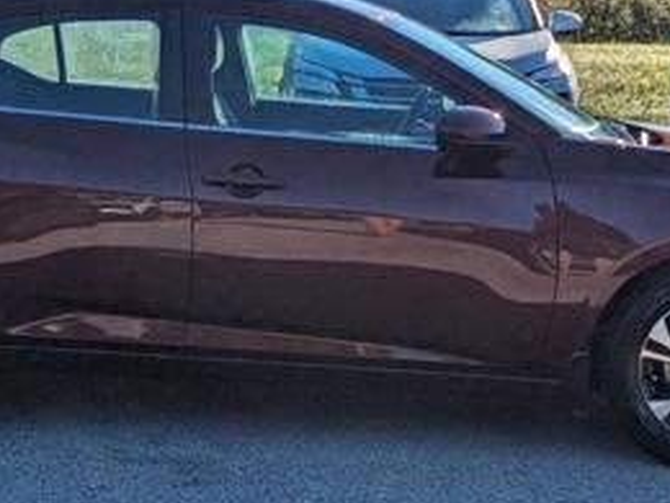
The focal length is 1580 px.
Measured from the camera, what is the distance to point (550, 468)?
17.4 feet

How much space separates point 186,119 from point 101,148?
0.30 meters

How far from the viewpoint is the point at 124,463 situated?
5228mm

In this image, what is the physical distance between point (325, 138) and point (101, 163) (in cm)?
75

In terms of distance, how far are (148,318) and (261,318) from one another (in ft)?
1.25

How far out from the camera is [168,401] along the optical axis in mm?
5934

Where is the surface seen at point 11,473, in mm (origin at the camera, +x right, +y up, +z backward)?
(-1039, -710, -5084)

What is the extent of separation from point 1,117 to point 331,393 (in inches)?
66.6

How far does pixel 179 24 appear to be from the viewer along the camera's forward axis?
17.7 feet

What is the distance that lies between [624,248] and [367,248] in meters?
0.84

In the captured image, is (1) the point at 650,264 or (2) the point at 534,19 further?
(2) the point at 534,19

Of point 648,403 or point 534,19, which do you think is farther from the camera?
point 534,19

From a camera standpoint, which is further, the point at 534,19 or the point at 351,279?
the point at 534,19

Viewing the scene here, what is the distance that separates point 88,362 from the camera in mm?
5364

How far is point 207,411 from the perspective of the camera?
19.1ft

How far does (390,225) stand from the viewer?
5166mm

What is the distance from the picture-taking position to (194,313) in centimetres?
526

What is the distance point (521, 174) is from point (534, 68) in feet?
18.3

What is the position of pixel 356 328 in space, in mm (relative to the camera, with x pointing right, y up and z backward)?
(71, -254, -5238)

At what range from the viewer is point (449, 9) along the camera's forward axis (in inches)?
455

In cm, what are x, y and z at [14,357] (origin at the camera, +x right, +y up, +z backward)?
(-110, -36, -539)
